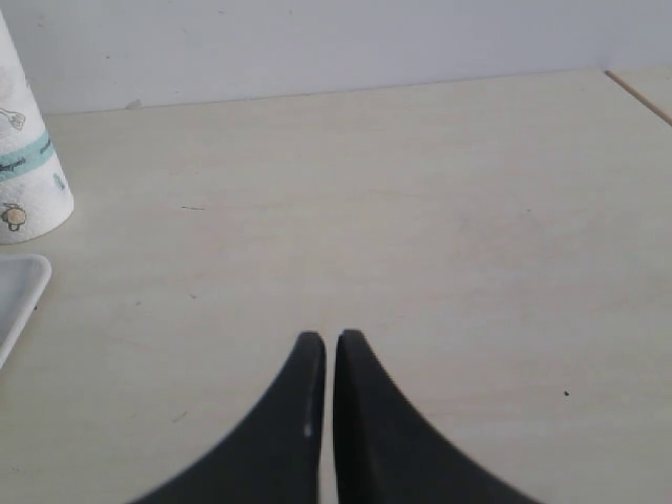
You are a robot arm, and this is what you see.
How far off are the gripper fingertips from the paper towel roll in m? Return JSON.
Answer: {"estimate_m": 0.404}
